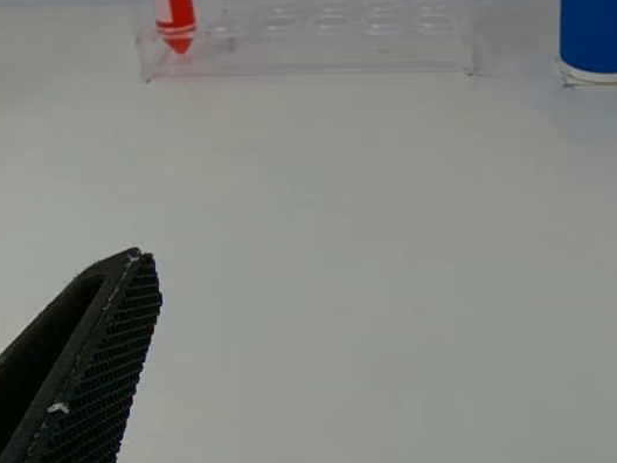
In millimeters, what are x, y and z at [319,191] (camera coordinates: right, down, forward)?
(7, -22, 426)

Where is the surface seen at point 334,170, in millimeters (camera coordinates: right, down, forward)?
(16, -34, 443)

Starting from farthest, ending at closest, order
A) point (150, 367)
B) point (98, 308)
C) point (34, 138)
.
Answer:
point (34, 138)
point (150, 367)
point (98, 308)

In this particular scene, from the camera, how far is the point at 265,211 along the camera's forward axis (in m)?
0.41

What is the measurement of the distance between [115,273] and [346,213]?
292mm

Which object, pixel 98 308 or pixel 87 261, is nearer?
pixel 98 308

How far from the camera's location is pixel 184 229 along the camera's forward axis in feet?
1.33

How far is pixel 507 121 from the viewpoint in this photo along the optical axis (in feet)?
1.58

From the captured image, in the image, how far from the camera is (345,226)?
395 millimetres

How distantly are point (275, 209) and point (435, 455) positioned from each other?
185mm

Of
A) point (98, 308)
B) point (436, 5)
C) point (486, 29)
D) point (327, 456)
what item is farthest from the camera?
point (486, 29)

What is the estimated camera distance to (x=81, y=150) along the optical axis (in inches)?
19.15

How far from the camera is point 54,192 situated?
447 millimetres

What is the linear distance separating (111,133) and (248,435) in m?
0.28

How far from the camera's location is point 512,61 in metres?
0.56

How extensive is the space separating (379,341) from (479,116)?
22.2 cm

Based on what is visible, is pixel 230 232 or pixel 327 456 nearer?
pixel 327 456

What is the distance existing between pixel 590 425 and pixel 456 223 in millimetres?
144

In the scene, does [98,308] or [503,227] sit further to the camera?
[503,227]

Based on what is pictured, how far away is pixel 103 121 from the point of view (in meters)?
0.52

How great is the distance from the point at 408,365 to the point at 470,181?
0.494ft

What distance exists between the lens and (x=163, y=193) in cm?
43.6

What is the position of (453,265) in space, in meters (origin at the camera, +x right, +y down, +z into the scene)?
(0.070, 0.017, 0.360)
